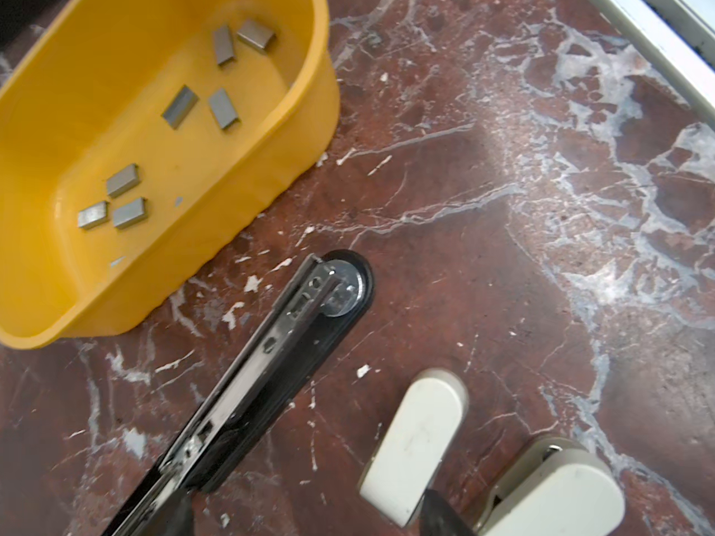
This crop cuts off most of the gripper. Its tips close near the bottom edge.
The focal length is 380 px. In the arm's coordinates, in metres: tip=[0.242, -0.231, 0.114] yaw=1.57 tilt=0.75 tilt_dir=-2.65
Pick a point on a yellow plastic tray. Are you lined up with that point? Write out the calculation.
Yellow plastic tray: pixel (71, 122)
Spot straight below the gripper: (372, 453)
Error right in the picture ~ -0.208 m
Error up in the picture ~ 0.196 m
Picture right, in the arm's axes = (cos(yaw), sin(yaw)) = (cos(1.57), sin(1.57)) = (0.001, 1.000)
Picture up, in the arm's axes = (-sin(yaw), cos(yaw)) = (-1.000, 0.001)
Move = error right * picture right + error up * picture up = -0.208 * (0.001, 1.000) + 0.196 * (-1.000, 0.001) = (-0.196, -0.208) m
New position = tip + move = (0.242, -0.231) + (-0.196, -0.208) = (0.046, -0.439) m
Length of the move = sqrt((-0.196)**2 + (-0.208)**2) = 0.286 m
Lined up (within 0.02 m)? 0.286 >= 0.02, so no
